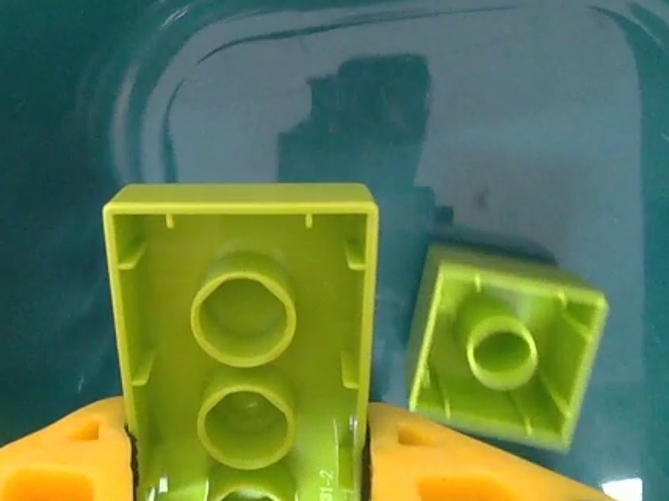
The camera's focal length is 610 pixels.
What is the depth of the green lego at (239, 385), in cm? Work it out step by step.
True span ≈ 3.2 cm
Endpoints: (124, 385), (367, 385)
Span in pixels = 367 - 124 = 243 px
Depth = focal length × true span / span in pixels = 610 × 3.2 / 243 = 8.0 cm
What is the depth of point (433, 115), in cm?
13.6
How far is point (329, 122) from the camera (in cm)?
14.0
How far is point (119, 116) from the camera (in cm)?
14.1
